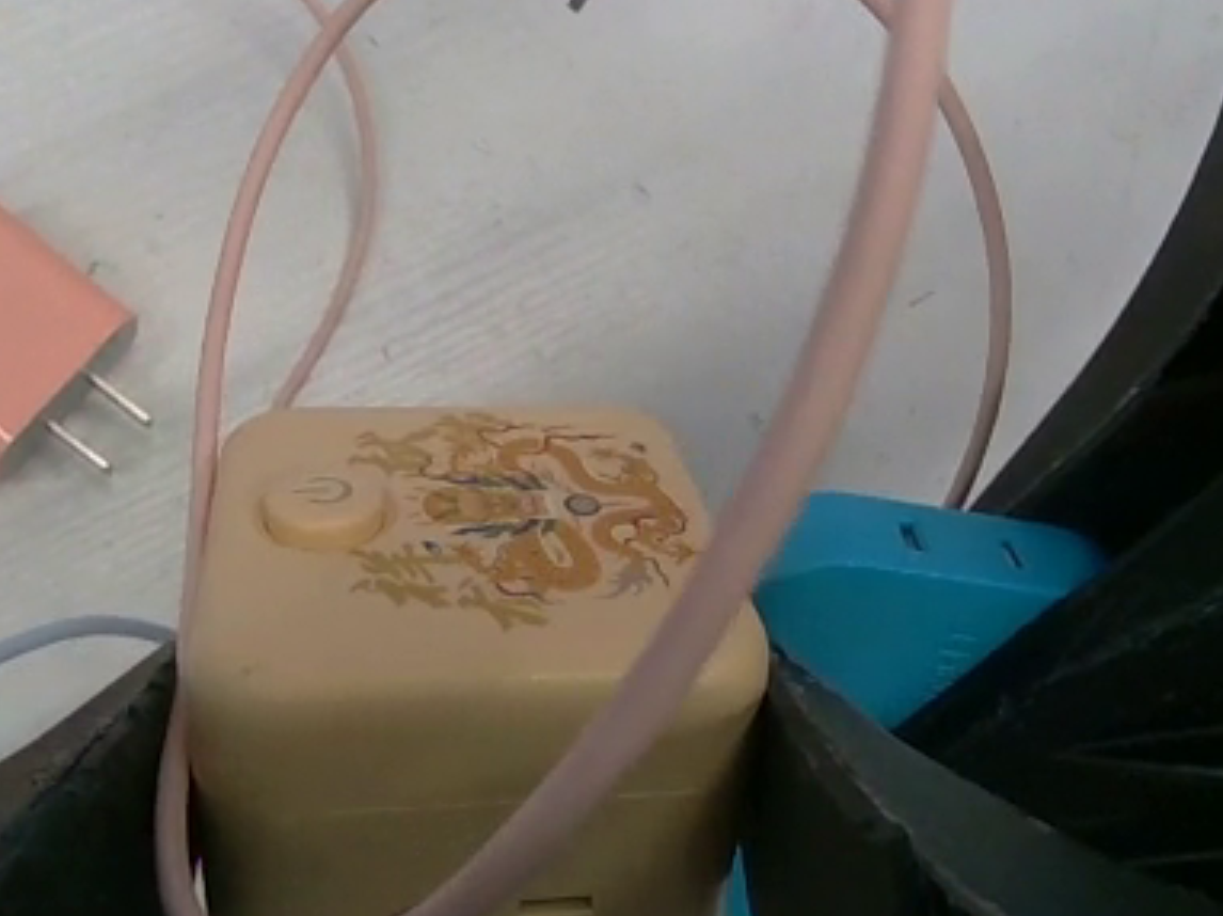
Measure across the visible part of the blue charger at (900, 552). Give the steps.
Real size ≈ 2.5 cm
Edge pixels: (856, 495), (981, 657)
Size in the image = sqrt((981 - 856)^2 + (657 - 495)^2) = 205 px
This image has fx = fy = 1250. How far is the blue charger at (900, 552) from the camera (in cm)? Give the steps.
Distance from the camera = focal length * real size / size in the image = 1250 * 2.5 / 205 = 15.2 cm
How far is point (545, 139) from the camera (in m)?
0.31
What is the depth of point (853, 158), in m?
0.34
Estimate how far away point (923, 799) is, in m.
0.10
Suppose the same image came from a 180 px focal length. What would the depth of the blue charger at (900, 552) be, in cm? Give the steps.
Distance from the camera = focal length * real size / size in the image = 180 * 2.5 / 205 = 2.2 cm
